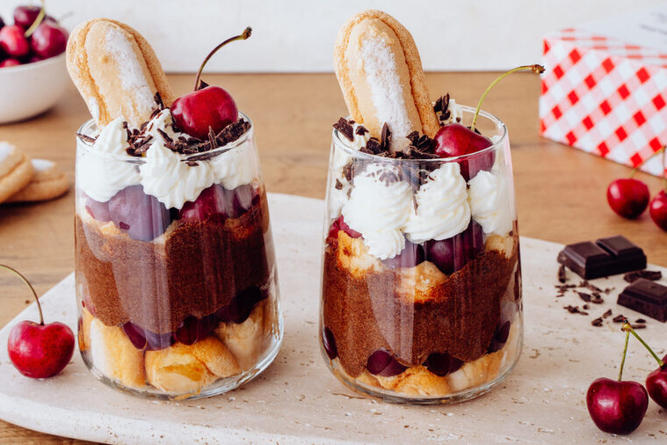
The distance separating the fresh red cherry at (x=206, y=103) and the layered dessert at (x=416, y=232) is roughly 9.6 cm.
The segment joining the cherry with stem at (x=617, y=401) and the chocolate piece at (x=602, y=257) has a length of 14.4 cm.
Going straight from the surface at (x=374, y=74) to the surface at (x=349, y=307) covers 9.3 cm.
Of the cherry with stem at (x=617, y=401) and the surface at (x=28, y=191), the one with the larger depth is the surface at (x=28, y=191).
